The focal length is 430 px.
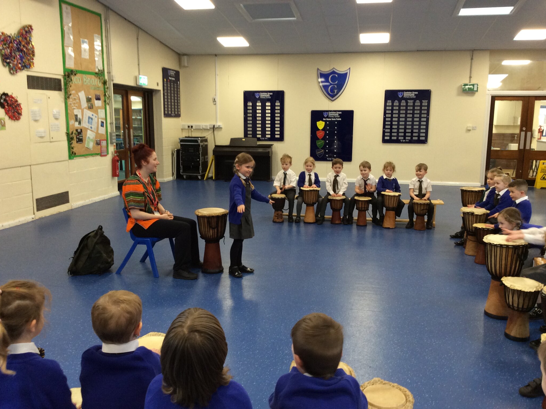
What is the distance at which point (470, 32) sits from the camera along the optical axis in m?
8.58

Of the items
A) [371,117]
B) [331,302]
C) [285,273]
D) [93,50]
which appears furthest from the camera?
[371,117]

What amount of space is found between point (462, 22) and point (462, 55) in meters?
2.28

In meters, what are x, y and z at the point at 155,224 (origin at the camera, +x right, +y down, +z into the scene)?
(-1.11, 0.19, 4.04)

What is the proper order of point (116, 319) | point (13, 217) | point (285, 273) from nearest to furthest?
point (116, 319), point (285, 273), point (13, 217)

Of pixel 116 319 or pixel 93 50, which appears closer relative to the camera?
pixel 116 319

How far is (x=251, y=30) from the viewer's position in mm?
8945

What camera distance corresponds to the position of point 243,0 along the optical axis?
279 inches

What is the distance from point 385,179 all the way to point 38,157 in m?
5.28

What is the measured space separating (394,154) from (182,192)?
5350 millimetres

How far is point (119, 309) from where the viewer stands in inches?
60.5

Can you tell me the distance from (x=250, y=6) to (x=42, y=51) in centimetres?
345

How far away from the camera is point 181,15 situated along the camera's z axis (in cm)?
818

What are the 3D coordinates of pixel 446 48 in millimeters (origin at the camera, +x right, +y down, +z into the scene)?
(4005, -3615, 9867)

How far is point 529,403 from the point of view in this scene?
2299 mm

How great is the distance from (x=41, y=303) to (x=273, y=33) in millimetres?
8579

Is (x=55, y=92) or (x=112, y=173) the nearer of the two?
(x=55, y=92)

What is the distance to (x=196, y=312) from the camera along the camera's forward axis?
51.6 inches

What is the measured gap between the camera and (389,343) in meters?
2.94

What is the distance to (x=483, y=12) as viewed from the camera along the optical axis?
7410 mm

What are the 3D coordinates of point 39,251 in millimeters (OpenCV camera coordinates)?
(-2635, 537, 4824)

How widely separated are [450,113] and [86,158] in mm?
8232

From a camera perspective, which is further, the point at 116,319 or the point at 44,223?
the point at 44,223
